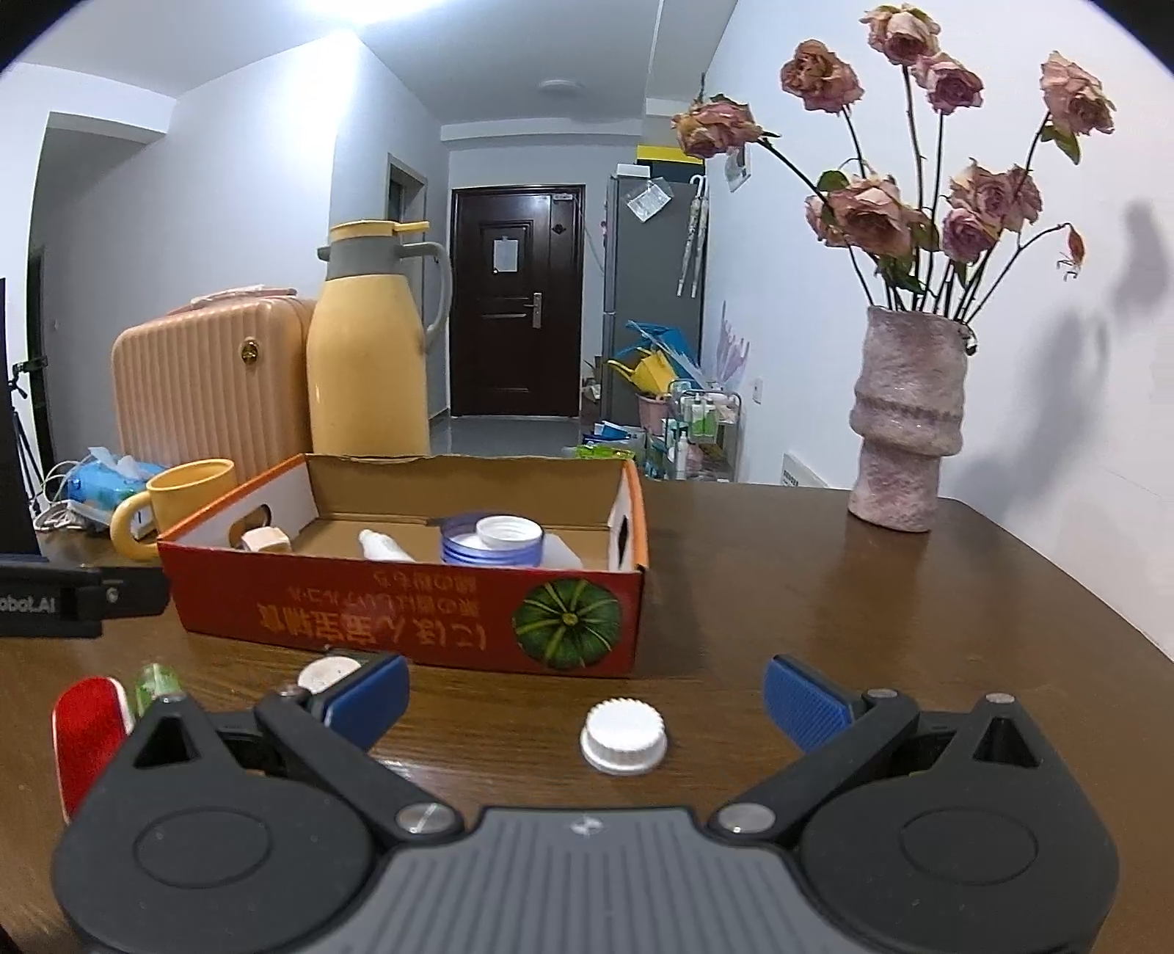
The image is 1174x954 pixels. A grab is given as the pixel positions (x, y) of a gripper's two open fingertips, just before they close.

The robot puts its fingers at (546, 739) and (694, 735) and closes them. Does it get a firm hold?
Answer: Yes

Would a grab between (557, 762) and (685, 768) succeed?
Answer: No

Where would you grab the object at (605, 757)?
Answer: [[562, 736], [684, 746]]

